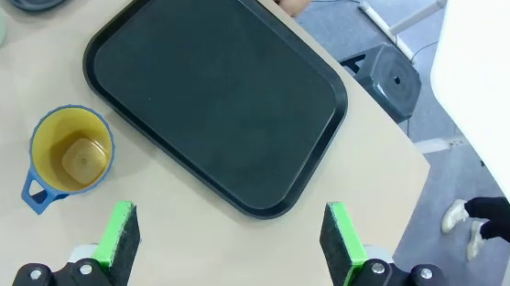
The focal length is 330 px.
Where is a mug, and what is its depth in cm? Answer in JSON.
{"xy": [71, 143], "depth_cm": 35.6}
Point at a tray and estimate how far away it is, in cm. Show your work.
Location: (195, 63)
Edge pixels: (126, 7), (318, 163)
Size in the image = √((318 - 126)² + (163 - 7)²) = 247 px
Real size ≈ 34.5 cm
Distance from the camera = focal length · real size / size in the image = 330 · 34.5 / 247 = 46.1 cm
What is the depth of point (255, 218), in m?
0.413
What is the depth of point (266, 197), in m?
0.439
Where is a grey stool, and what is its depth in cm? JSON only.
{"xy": [380, 68], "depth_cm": 119.2}
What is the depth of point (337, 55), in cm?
163.2
